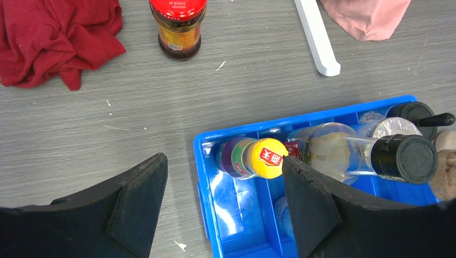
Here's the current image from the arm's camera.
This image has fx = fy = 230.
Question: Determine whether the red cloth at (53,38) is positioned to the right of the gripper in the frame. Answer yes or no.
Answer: no

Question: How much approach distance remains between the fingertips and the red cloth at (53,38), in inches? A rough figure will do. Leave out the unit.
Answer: 7

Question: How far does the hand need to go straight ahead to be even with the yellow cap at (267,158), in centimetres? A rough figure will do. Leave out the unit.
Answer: 2

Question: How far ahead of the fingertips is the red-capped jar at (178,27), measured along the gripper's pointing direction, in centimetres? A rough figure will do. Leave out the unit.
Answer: 18

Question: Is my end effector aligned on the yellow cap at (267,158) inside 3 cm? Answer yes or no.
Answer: no

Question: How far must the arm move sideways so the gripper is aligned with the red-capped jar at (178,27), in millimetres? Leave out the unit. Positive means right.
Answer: -55

